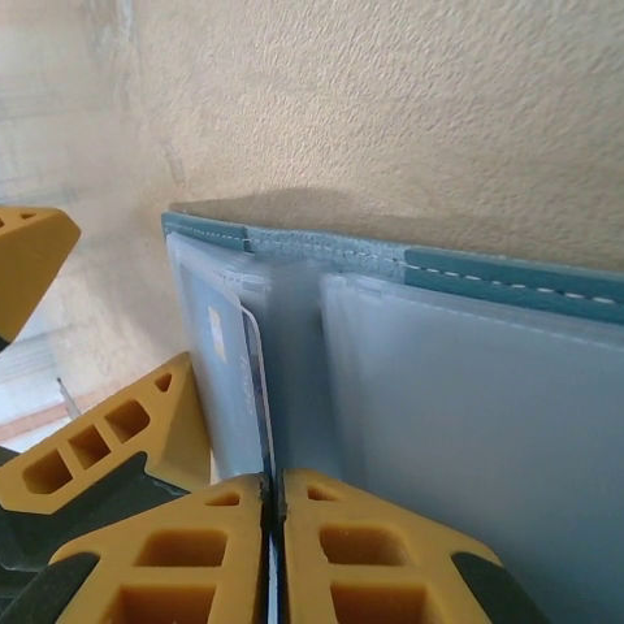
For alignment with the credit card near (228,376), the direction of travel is left.
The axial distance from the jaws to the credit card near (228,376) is 2.9 cm.
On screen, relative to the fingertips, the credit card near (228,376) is higher.
